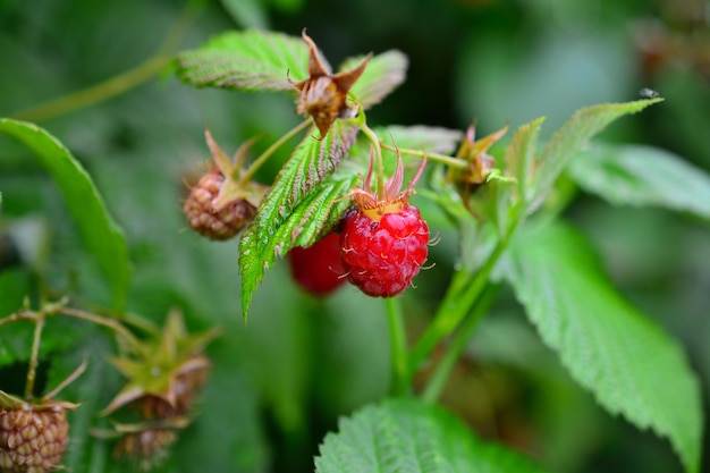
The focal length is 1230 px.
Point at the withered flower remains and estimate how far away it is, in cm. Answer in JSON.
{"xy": [326, 90], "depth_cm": 22.1}
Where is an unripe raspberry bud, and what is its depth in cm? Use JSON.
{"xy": [214, 216], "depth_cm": 24.0}
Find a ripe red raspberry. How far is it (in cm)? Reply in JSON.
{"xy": [383, 237], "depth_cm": 22.7}
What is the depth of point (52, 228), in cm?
31.2
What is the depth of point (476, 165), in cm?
24.7
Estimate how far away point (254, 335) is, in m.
0.34
